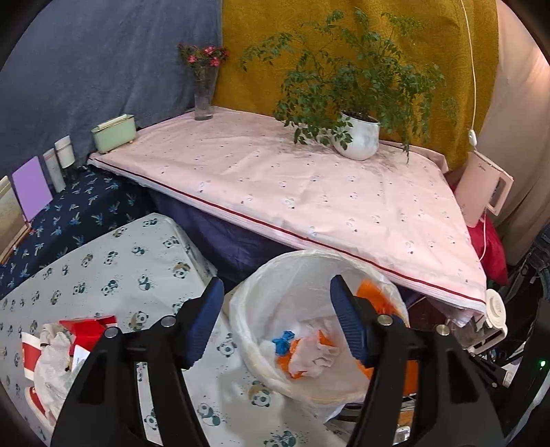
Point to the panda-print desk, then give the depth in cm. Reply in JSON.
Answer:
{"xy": [113, 272], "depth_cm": 29.4}

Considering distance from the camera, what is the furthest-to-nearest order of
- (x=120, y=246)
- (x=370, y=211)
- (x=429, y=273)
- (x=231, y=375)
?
1. (x=370, y=211)
2. (x=120, y=246)
3. (x=429, y=273)
4. (x=231, y=375)

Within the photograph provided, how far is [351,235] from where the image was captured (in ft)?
1.174

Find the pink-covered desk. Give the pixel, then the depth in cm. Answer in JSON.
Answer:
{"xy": [309, 193], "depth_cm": 46.0}

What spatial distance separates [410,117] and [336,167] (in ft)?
0.936

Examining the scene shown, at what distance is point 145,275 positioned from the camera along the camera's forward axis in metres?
0.301

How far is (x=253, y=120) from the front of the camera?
2.966 ft

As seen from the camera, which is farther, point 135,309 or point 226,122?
point 226,122

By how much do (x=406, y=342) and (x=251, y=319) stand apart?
0.238 meters

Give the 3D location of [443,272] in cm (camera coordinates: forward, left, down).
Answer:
(29.4, -31.1, 9.1)

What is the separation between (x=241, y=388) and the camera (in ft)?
0.628

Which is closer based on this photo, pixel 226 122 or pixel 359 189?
pixel 359 189

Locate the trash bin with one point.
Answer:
(344, 385)

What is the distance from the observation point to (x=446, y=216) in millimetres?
440

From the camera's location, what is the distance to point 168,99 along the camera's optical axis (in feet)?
2.881

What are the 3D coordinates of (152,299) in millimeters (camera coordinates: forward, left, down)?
(271, 190, 117)

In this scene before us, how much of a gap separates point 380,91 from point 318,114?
194mm

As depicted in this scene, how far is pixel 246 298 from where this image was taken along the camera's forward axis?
27.5cm

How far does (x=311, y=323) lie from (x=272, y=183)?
349 millimetres

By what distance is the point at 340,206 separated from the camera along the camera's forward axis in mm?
426
